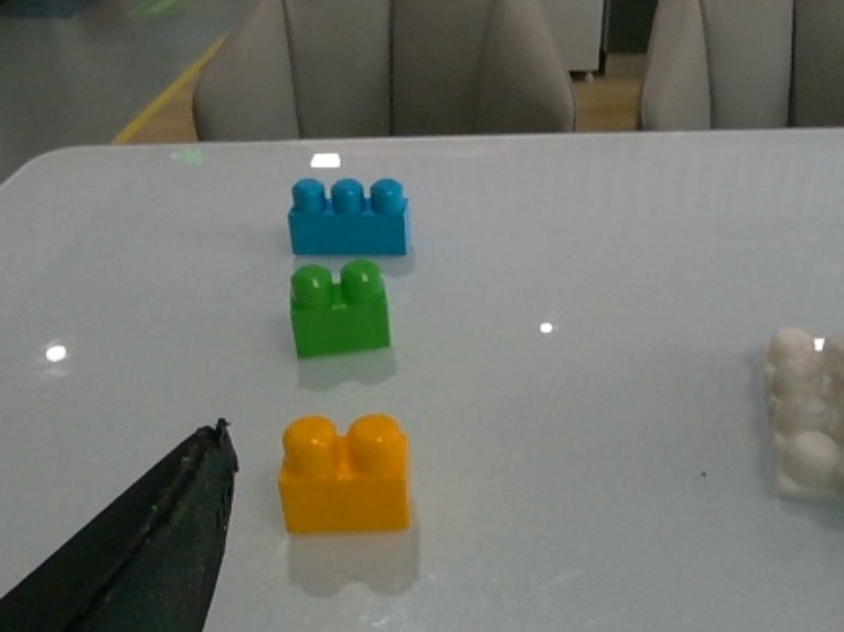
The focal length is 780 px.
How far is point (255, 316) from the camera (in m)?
0.574
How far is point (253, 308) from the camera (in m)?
0.584
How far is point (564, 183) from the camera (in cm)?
76.7
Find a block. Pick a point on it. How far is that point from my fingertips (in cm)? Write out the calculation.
Where the fingertips would meet: pixel (525, 414), depth ≈ 10.2 cm
Block: pixel (343, 483), depth ≈ 37.8 cm
Forward = object depth - fingertip depth = 37.8 - 10.2 = 27.6 cm
Right of the fingertips ≈ -6.4 cm
Down from the fingertips ≈ 9.2 cm
Total distance = √(forward² + right² + down²) = √(27.6² + (-6.4)² + 9.2²) = 29.8 cm
